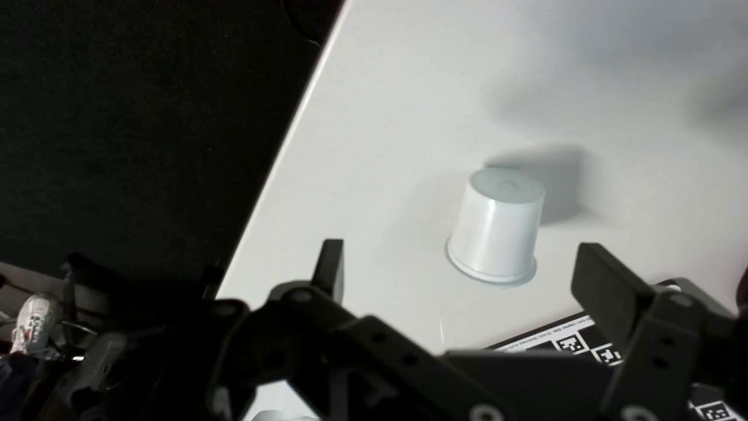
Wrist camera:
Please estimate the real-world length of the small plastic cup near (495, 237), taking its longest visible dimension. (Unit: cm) 6.0 cm
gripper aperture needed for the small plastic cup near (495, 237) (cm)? 3.9 cm
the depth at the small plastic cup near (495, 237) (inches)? 8.1 in
